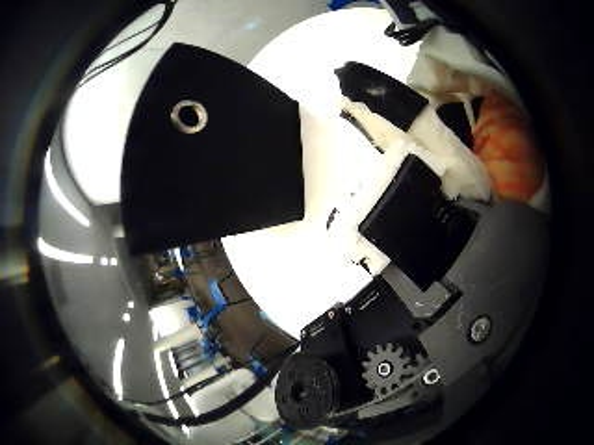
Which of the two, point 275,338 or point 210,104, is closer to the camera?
point 210,104

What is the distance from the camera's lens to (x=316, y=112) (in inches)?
9.56

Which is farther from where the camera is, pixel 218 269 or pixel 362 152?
pixel 218 269

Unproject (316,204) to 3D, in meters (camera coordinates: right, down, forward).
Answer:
(0.042, -0.027, 0.274)

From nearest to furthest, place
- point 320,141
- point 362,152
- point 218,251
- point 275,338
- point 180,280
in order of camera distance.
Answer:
point 362,152
point 320,141
point 275,338
point 218,251
point 180,280

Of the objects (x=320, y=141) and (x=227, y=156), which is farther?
(x=320, y=141)

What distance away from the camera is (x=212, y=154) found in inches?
5.28

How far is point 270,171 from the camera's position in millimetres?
207

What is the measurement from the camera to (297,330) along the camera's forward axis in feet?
1.13

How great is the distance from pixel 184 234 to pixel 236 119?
0.511 ft

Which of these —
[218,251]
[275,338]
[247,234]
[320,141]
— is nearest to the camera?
[320,141]

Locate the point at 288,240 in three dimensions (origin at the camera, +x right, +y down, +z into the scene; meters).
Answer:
(-0.016, 0.053, 0.329)

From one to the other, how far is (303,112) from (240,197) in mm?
243

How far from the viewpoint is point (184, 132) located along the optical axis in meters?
0.10

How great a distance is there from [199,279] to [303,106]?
17.080ft

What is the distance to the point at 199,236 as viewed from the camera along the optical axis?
0.432ft

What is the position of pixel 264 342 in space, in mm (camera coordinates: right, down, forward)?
(-565, 2289, 1973)

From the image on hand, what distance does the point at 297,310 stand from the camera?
0.34 meters

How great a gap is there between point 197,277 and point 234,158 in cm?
531.1

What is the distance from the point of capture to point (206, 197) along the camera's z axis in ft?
0.44

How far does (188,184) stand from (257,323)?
8.865 feet

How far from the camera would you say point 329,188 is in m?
0.25

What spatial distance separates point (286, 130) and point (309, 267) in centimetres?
28.8
